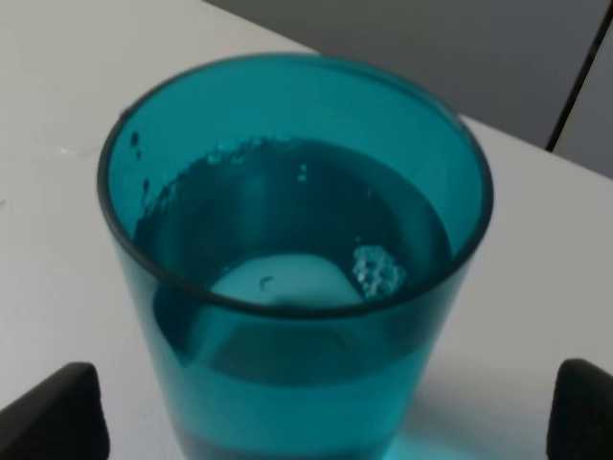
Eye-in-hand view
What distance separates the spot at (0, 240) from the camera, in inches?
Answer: About 9.2 inches.
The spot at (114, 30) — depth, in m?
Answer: About 0.328 meters.
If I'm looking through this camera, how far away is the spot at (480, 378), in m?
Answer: About 0.210 meters.
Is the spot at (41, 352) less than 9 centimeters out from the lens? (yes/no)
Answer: No.
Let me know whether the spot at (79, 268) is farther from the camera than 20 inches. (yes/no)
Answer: No.
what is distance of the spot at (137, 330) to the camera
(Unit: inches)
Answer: About 8.3 inches.
